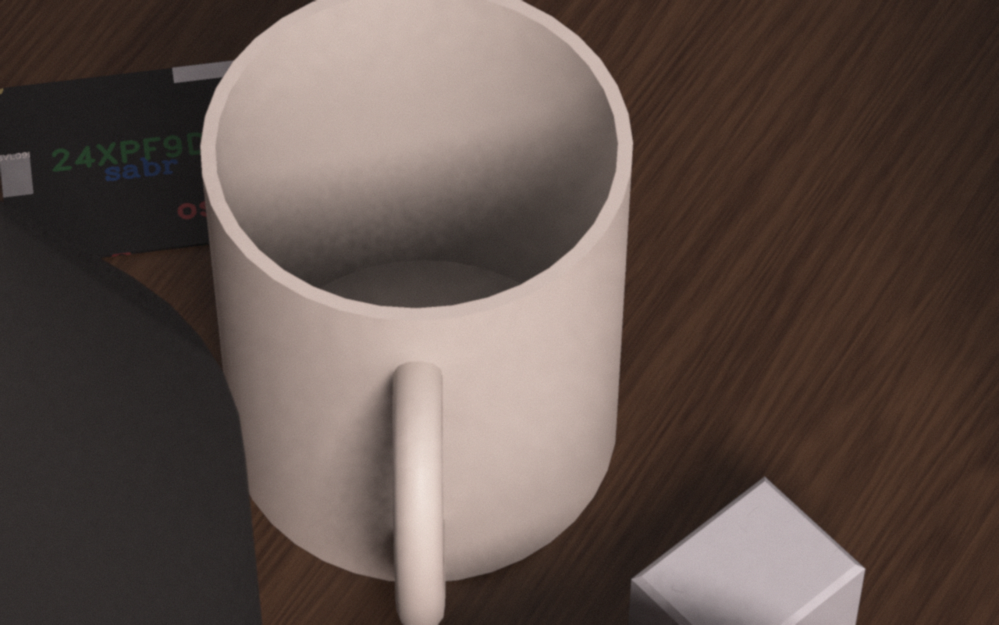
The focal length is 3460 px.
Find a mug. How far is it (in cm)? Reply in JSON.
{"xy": [417, 215], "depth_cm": 79.1}
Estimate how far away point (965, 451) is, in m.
0.780
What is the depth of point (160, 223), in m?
0.815
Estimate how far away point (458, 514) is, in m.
0.738
